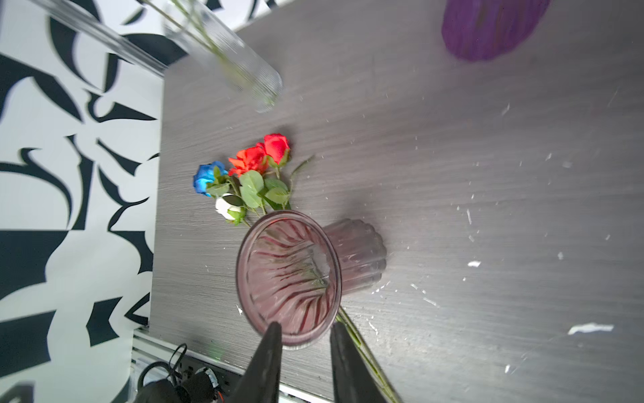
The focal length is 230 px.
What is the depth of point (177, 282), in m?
0.572
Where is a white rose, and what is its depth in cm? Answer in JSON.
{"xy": [222, 206], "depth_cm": 45.4}
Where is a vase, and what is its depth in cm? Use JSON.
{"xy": [193, 27], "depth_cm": 31.9}
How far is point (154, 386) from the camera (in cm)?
38.6
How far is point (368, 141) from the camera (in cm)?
37.4
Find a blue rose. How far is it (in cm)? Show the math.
Location: (204, 177)
Endpoints: (196, 192), (219, 162)
Apparent size = √((219 - 196)² + (192 - 162)²) = 38 px
Real size ≈ 7.7 cm
Distance = focal length × real size / apparent size = 230 × 7.7 / 38 = 46.6 cm
